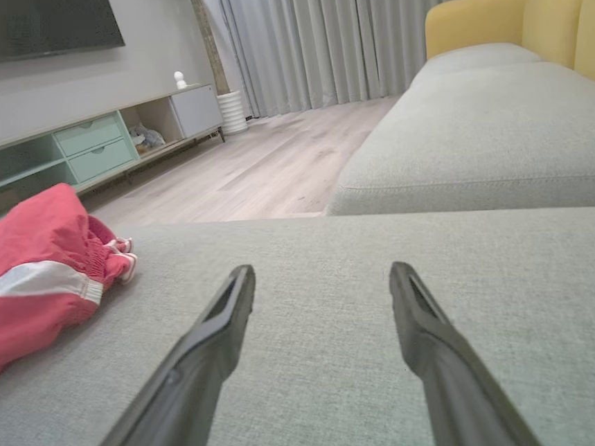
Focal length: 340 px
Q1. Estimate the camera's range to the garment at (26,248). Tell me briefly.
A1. The camera is 0.307 m from the garment at (26,248).

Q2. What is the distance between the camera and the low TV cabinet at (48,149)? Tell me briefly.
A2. Depth: 1.924 m.

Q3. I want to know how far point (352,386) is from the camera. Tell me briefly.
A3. Its depth is about 0.171 m.

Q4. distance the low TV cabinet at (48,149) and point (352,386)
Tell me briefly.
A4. Around 2.276 m, point to point.

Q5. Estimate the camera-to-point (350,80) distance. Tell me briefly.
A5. That's 3.465 m.

